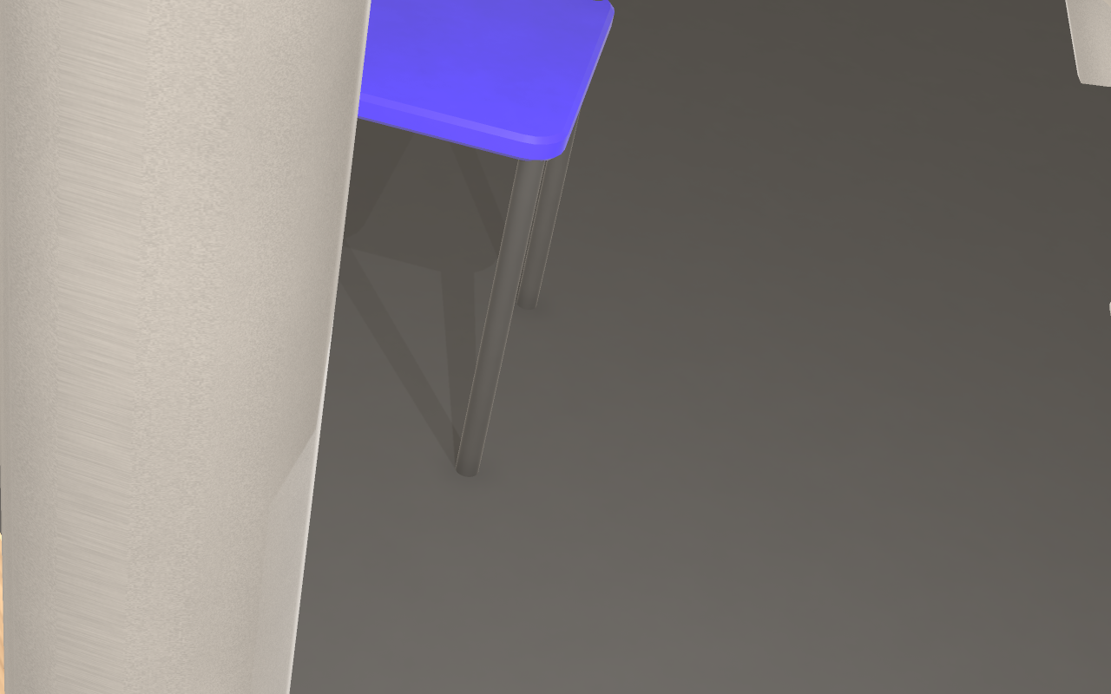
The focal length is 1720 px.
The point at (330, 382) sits 7 ft from the camera.
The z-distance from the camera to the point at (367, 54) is 6 ft.
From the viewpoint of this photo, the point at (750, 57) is 10 ft away.
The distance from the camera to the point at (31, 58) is 1 ft.
